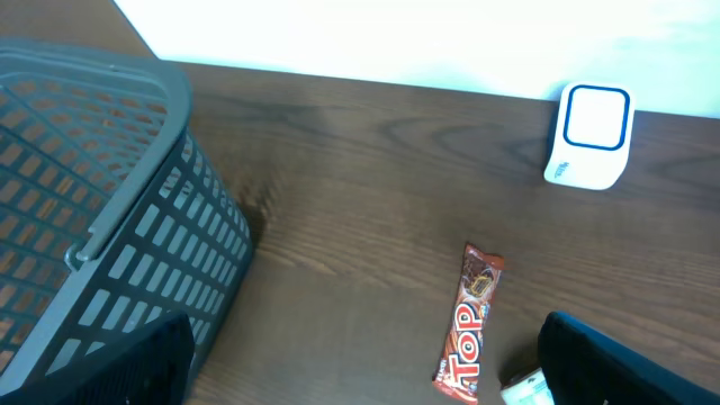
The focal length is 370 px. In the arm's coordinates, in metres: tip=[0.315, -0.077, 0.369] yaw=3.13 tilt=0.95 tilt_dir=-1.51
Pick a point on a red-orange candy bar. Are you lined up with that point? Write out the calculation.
Red-orange candy bar: pixel (458, 367)
Going straight down, the gripper lands at: (391, 383)
Gap right in the picture ~ 0.076 m
Gap up in the picture ~ 0.016 m
Picture right, in the arm's axes = (cos(yaw), sin(yaw)) = (cos(3.13), sin(3.13)) = (-1.000, 0.012)
Picture up, in the arm's axes = (-sin(yaw), cos(yaw)) = (-0.012, -1.000)
Move = gap right * picture right + gap up * picture up = 0.076 * (-1.000, 0.012) + 0.016 * (-0.012, -1.000) = (-0.076, -0.015) m
Target = tip + move = (0.315, -0.077) + (-0.076, -0.015) = (0.239, -0.092) m
Length of the move = sqrt((-0.076)**2 + (-0.015)**2) = 0.077 m
Lined up (within 0.02 m)? 0.077 >= 0.02, so no
